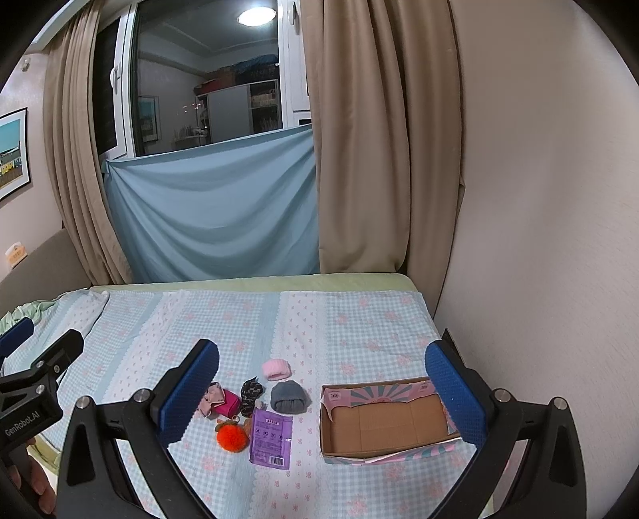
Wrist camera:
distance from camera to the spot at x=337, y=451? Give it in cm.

43.5 cm, roughly.

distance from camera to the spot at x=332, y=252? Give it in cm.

100.9 cm, roughly.

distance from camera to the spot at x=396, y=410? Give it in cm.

50.5 cm, roughly.

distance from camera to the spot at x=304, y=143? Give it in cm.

93.0 cm, roughly.

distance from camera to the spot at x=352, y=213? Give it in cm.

89.5 cm, roughly.

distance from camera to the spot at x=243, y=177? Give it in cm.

100.0 cm, roughly.

